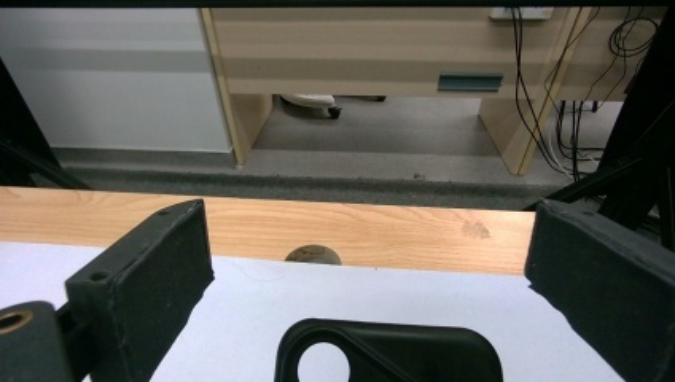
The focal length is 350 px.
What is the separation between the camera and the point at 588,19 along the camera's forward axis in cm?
104.1

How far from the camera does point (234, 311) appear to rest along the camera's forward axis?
237 mm

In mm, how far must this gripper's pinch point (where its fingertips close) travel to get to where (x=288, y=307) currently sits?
151

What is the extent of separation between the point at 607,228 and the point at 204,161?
1.568m

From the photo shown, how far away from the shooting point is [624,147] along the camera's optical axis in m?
0.982

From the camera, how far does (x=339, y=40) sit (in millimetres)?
1168

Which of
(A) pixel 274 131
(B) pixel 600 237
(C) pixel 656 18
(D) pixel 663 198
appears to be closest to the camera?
(B) pixel 600 237

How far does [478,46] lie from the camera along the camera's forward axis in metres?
1.131

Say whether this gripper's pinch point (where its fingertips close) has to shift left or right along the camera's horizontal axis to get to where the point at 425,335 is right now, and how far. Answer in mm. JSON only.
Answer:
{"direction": "right", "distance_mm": 22}

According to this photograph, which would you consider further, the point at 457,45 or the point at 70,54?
the point at 70,54

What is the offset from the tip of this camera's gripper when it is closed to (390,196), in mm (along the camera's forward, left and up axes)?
(1236, -202, -16)

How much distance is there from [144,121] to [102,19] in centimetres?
38.0

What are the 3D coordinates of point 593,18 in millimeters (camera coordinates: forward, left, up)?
(1041, -778, 524)

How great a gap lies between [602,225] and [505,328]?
18.5 centimetres

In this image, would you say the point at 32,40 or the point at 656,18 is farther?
the point at 32,40

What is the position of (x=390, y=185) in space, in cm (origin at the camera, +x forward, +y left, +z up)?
(140.2, -22.0, 2.1)

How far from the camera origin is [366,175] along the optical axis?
4.780ft

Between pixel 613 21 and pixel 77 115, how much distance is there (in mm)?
1953

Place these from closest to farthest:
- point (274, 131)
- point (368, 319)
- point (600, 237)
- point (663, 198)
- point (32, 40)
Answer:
1. point (600, 237)
2. point (368, 319)
3. point (663, 198)
4. point (32, 40)
5. point (274, 131)

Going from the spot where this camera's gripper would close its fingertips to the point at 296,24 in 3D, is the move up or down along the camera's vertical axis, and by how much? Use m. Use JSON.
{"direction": "up", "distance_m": 0.560}

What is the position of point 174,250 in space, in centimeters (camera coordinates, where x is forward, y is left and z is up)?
(7.3, 3.5, -1.3)

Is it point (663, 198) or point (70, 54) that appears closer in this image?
point (663, 198)

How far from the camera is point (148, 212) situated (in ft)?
1.150

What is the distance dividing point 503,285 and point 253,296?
0.590ft

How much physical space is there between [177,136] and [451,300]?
1.432 metres

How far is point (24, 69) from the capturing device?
4.265 feet

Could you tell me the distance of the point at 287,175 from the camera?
1.469 metres
